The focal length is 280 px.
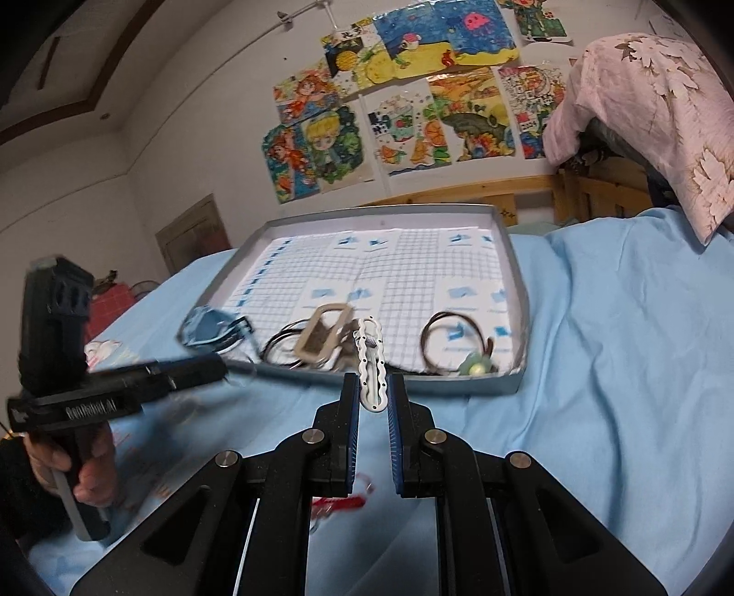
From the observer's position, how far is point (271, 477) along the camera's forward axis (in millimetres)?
58

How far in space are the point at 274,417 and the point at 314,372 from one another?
0.175 feet

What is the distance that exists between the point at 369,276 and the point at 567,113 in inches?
27.99

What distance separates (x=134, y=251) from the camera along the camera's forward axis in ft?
5.766

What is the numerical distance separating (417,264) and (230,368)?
8.88 inches

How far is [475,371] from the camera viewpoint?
17.5cm

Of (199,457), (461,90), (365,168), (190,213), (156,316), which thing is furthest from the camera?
(190,213)

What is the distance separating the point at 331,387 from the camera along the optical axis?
22.0 cm

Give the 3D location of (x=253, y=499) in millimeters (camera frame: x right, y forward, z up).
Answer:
(-33, 63, -54)

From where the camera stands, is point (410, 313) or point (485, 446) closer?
point (485, 446)

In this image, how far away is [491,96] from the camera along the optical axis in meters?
0.728

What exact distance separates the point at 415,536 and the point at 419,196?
3.484 feet

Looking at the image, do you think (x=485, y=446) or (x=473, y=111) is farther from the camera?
(x=473, y=111)

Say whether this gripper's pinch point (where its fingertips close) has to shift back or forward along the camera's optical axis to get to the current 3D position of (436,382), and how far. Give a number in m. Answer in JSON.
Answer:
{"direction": "forward", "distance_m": 0.046}

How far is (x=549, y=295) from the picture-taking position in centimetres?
22.7

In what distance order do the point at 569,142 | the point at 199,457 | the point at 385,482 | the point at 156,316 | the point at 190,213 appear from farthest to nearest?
the point at 190,213
the point at 569,142
the point at 156,316
the point at 199,457
the point at 385,482

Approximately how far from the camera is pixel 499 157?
84.1 centimetres

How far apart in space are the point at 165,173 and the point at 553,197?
225.2 cm

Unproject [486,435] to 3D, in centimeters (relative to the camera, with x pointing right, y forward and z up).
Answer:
(7.1, 14.9, -7.7)

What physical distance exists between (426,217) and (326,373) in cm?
25.5

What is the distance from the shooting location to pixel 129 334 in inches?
12.56

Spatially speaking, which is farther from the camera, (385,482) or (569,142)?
(569,142)

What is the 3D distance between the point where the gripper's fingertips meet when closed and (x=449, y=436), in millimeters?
58

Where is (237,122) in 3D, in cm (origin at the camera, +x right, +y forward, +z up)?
(-67.4, 109.4, 95.5)

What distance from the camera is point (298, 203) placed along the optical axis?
122.7cm

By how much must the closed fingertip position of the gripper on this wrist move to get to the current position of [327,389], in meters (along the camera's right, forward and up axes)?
(-0.035, 0.090, -0.028)

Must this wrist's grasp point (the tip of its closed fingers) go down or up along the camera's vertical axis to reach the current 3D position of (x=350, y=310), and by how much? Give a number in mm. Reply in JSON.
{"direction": "up", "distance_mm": 36}
